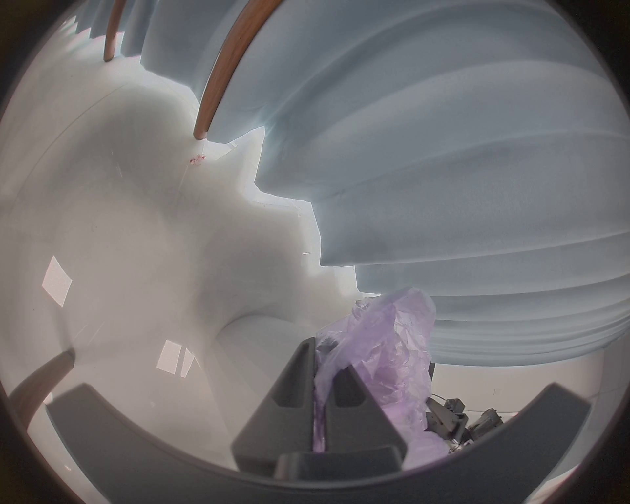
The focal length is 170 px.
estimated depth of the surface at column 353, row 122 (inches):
6
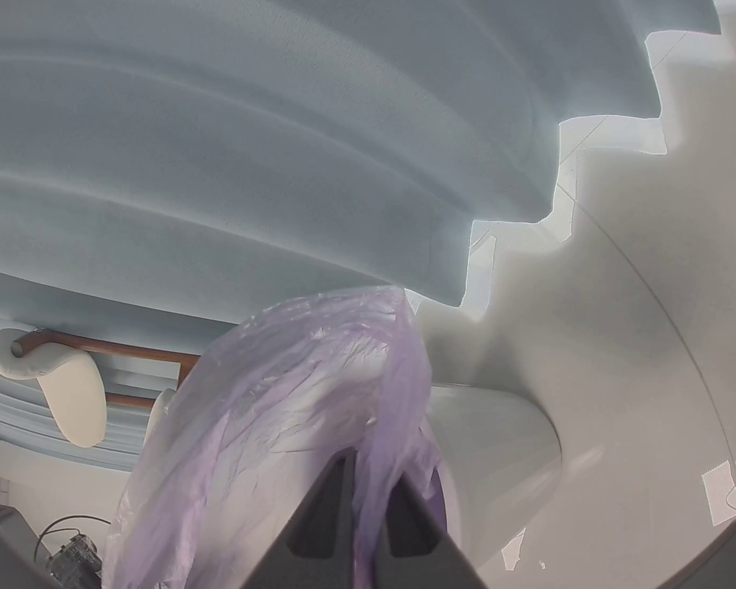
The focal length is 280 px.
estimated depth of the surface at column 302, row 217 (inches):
11
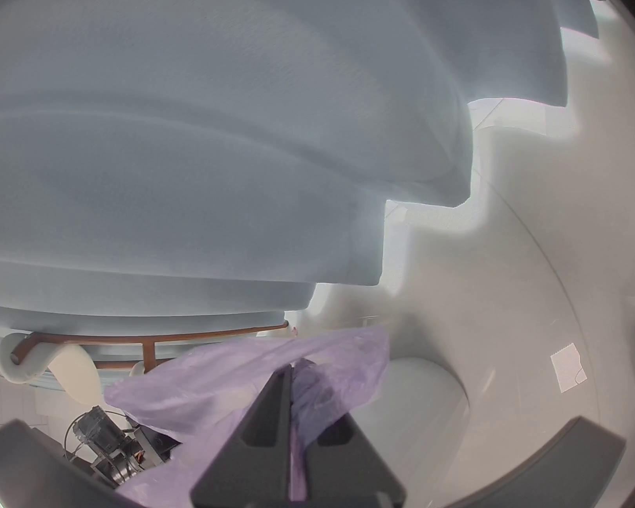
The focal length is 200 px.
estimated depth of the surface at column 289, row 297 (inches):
17
